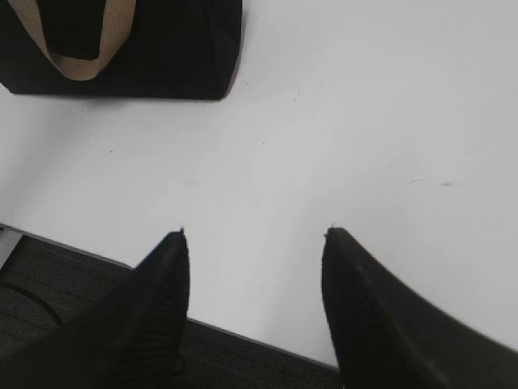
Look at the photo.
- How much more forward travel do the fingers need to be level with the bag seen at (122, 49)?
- 28.7 centimetres
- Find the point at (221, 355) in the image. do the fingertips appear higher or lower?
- higher
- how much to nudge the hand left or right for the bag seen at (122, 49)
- left: 11.8 centimetres
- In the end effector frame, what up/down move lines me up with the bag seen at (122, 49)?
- up: 3.1 centimetres
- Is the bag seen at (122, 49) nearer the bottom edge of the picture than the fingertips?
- no
